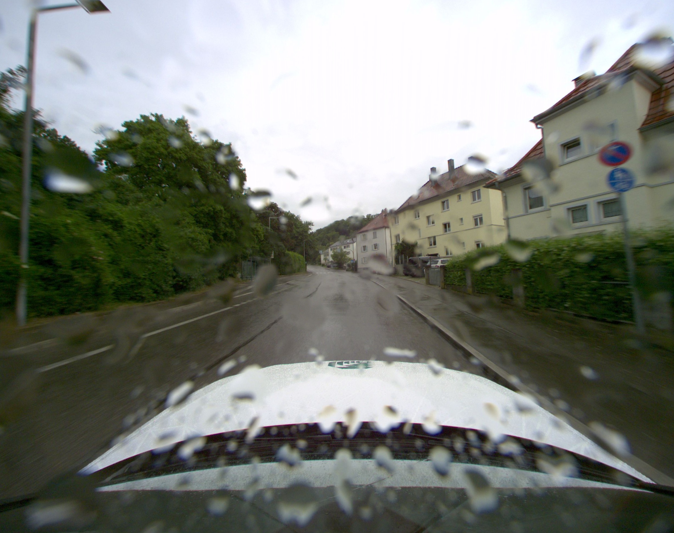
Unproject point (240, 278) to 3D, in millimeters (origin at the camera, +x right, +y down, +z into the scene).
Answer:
(-8764, 1078, 24547)

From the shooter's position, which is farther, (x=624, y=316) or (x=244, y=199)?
(x=244, y=199)

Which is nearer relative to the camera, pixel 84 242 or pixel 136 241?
pixel 84 242

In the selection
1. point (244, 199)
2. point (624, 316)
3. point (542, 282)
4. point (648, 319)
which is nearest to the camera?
point (648, 319)

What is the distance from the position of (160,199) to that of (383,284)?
14.6 meters

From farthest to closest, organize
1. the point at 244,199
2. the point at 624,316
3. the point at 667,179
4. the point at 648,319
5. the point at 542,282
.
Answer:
the point at 244,199 → the point at 667,179 → the point at 542,282 → the point at 624,316 → the point at 648,319

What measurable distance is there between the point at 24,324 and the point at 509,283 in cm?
1264

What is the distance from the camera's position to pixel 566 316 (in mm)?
5510

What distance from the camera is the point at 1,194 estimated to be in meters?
6.90

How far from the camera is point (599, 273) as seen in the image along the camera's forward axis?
483 centimetres

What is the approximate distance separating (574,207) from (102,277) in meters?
17.2

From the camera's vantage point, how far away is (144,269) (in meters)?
10.6

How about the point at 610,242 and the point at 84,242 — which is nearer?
the point at 610,242

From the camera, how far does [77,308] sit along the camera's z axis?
26.2ft

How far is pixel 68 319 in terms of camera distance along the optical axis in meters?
7.38

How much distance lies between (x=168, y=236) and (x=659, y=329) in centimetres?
1462

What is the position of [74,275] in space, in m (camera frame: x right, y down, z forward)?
(-7.19, 0.24, 7.58)

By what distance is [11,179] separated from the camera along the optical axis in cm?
781

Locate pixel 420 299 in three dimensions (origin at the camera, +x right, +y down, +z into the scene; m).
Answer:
(3.14, 1.20, 9.90)

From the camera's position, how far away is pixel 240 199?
59.8 ft

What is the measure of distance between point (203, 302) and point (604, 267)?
499 inches

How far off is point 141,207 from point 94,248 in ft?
14.1

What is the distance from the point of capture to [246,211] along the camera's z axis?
18.2 m
